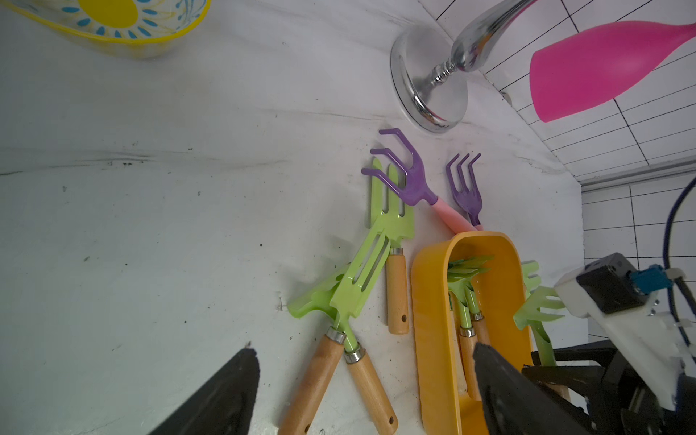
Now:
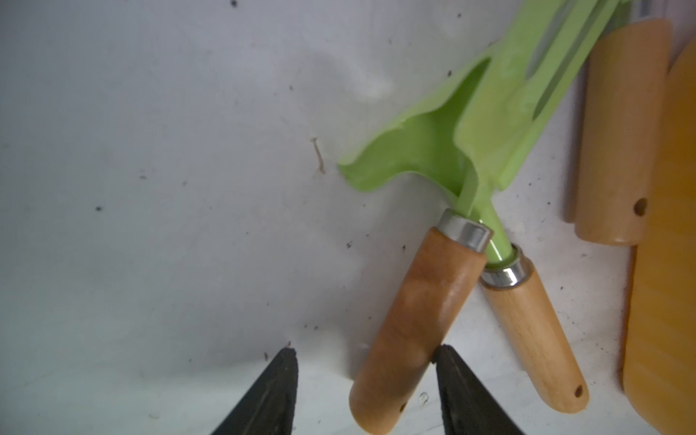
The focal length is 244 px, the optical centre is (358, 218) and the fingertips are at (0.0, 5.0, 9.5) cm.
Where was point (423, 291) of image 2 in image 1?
[319, 361]
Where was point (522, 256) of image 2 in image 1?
[361, 347]
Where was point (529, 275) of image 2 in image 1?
[363, 356]
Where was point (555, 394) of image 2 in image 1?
[381, 424]
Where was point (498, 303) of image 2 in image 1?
[352, 371]
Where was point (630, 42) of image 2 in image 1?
[393, 261]
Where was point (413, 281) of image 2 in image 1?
[315, 357]
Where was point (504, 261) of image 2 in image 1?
[353, 350]
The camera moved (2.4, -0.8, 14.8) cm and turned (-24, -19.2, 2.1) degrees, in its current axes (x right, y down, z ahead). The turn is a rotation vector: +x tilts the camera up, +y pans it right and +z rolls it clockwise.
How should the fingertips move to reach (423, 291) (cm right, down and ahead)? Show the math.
In image 1: (319, 361)
Lens distortion: small, but non-square pixels can throw off triangulation
Depth by eye ≈ 8.5 cm
Right of the camera ≈ 2.3 cm
Down from the camera ≈ 2.4 cm
Offset = (right, down, depth) - fingertips = (2.3, 2.4, 8.5) - (0.0, 5.0, 9.5) = (2.3, -2.6, -1.0) cm
If I closed now, would that point be between the fingertips? no
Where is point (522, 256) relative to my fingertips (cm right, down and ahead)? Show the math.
In image 1: (361, 347)
Lens distortion: small
Corrected for the turn = (361, 347) rotated by (24, 19.2, -2.1) degrees = (445, 236)
Parallax in x = 445 - 522 = -77 px
Pixels from centre = 445 - 358 = 87 px
Depth = (focal length * move right - pixels from centre * move ahead) / parallax = (244 * 2.4 - 87 * 14.8) / (-77) = (585.6 - 1287.6) / (-77) = -702 / (-77) = 9.1 cm
Right of the camera = (x - centre x) * depth / focal length = (522 - 358) * 9.1 / 244 = 6.1 cm
Down from the camera = (y - centre y) * depth / focal length = (256 - 218) * 9.1 / 244 = 1.4 cm
Offset = (right, down, depth) - fingertips = (6.1, 1.4, 9.1) - (0.0, 5.0, 9.5) = (6.1, -3.6, -0.4) cm
If I closed now, would that point be between the fingertips? no
